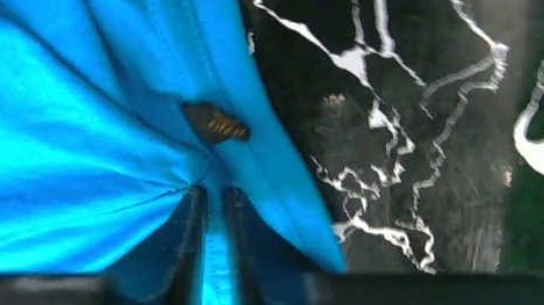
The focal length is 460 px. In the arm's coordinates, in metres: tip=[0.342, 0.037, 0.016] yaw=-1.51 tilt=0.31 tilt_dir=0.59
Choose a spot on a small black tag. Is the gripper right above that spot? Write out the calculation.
Small black tag: pixel (209, 121)
Spot straight below the gripper: (215, 197)
Offset right in the image ≈ -0.001 m
Offset up in the image ≈ 0.029 m
Image right, in the arm's axes = (cos(yaw), sin(yaw)) = (cos(-1.51), sin(-1.51)) = (0.061, -0.998)
Image up, in the arm's axes = (-sin(yaw), cos(yaw)) = (0.998, 0.061)
Move = offset right * image right + offset up * image up = -0.001 * (0.061, -0.998) + 0.029 * (0.998, 0.061) = (0.029, 0.003) m
Target = tip + move = (0.342, 0.037) + (0.029, 0.003) = (0.371, 0.040) m
Length of the move = sqrt(0.029^2 + 0.003^2) = 0.029 m
Lined up (within 0.02 m)? 0.029 >= 0.02, so no
